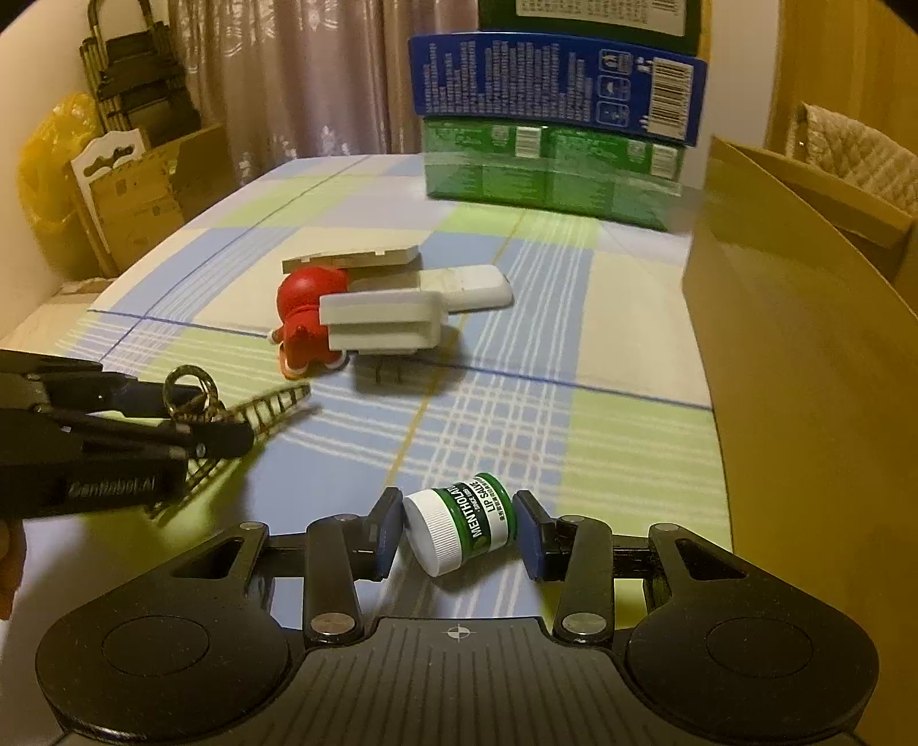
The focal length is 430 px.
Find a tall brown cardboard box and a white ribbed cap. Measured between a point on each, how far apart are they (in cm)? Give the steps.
Tall brown cardboard box: pixel (792, 355), depth ≈ 12.4 cm
White ribbed cap: pixel (434, 536), depth ≈ 12.1 cm
Gap in the image plane ≈ 14.2 cm
Depth gap = 12.4 − 12.1 = 0.3 cm
Total distance = √(gap in the image plane² + depth gap²) = √(14.2² + 0.3²) = 14.2 cm
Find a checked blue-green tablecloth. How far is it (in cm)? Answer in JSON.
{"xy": [522, 298], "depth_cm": 29.1}
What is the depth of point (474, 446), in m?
0.20
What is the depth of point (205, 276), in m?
0.35
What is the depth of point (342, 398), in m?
0.23
